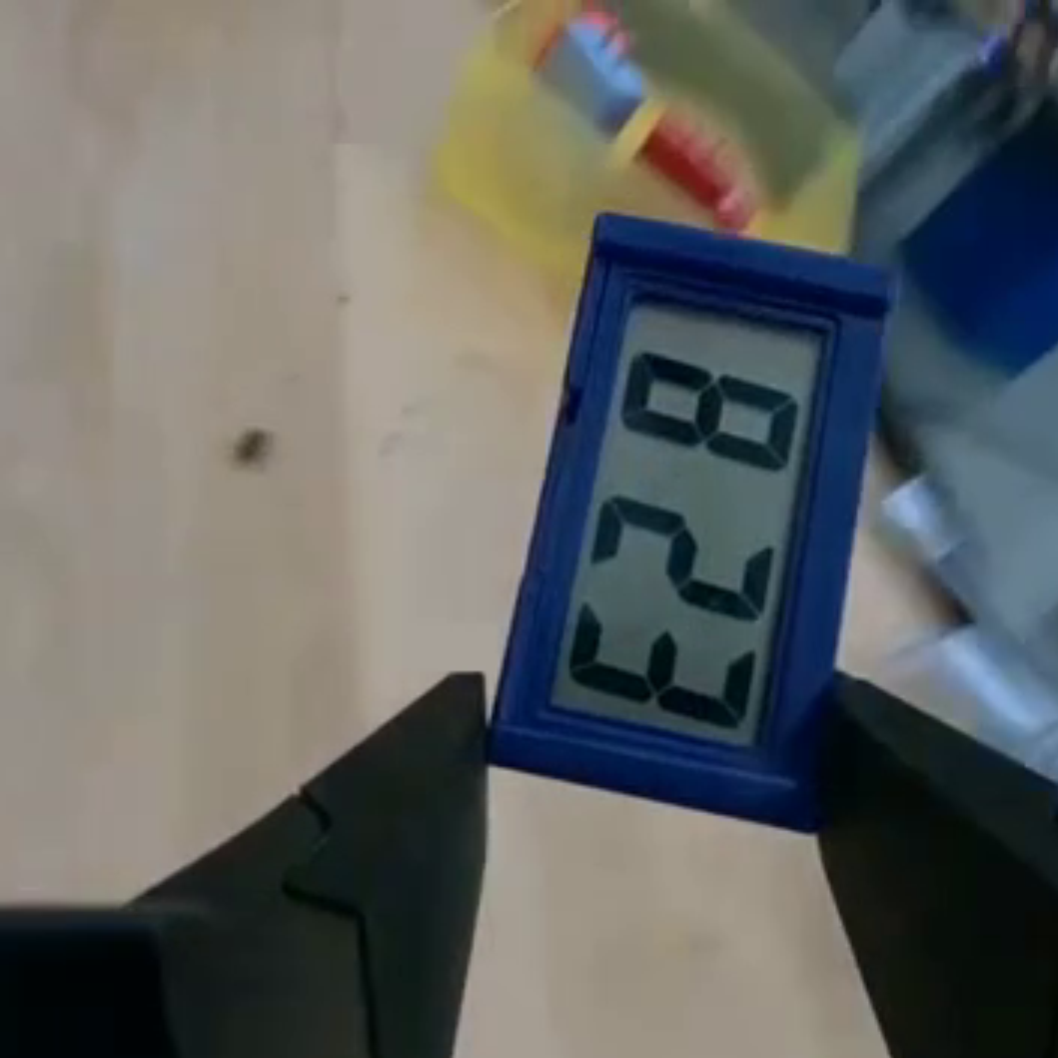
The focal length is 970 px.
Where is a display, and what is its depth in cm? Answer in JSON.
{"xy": [702, 460], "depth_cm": 10.3}
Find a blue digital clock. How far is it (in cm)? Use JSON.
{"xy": [681, 588], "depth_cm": 10.0}
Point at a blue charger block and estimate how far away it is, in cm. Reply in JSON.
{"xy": [1041, 241], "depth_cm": 298.5}
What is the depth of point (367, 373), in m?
0.330
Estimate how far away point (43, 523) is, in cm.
23.9
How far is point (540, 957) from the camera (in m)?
0.250
